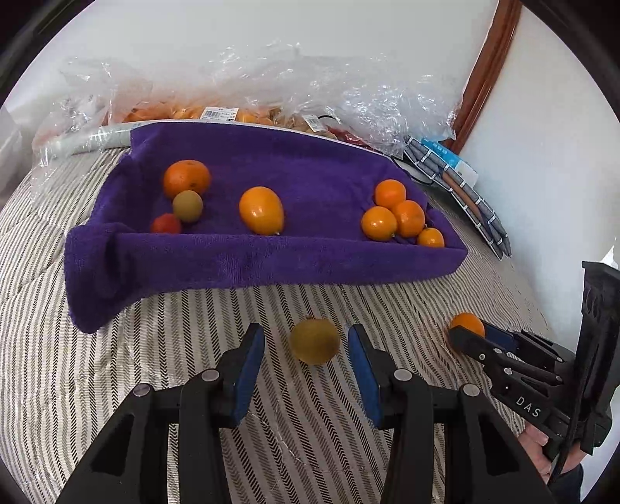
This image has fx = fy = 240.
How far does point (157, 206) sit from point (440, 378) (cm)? 26.6 cm
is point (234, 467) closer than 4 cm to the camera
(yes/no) no
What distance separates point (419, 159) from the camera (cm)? 38.6 cm
